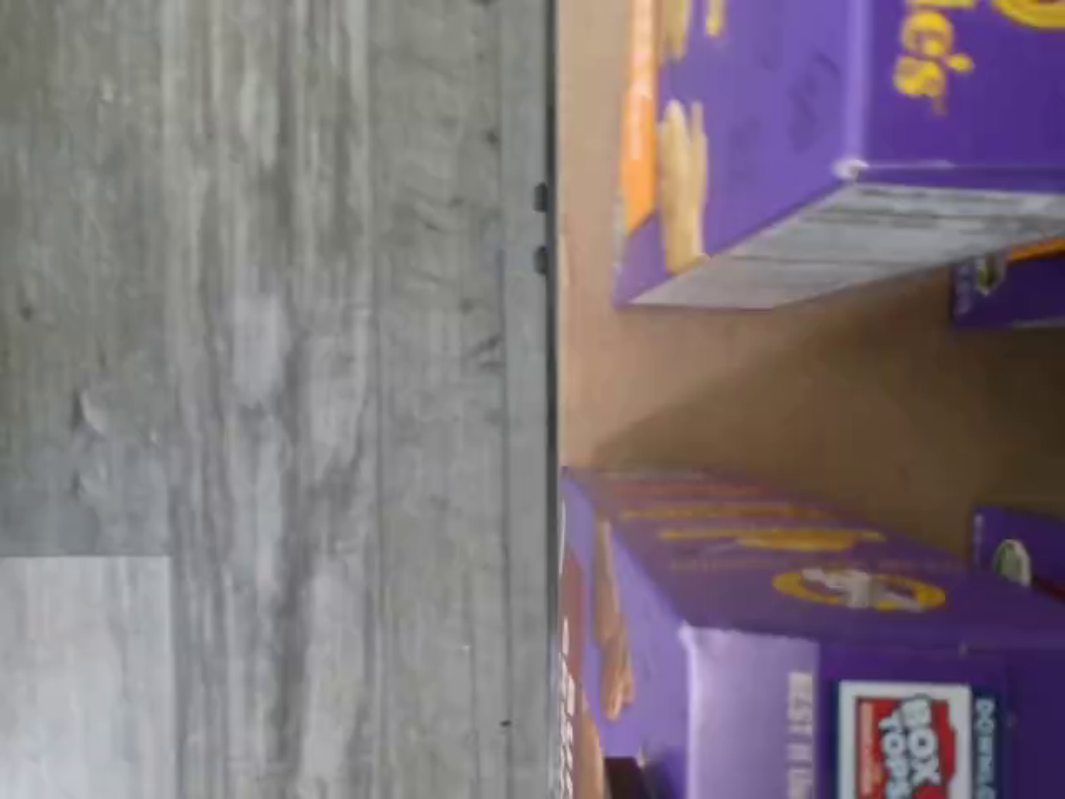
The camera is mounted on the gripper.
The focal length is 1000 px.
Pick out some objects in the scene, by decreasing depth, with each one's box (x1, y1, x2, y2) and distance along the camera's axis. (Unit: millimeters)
- purple snack box: [972, 506, 1065, 601]; 284 mm
- purple snack box: [952, 240, 1065, 328]; 273 mm
- purple snack box: [614, 0, 1065, 308]; 136 mm

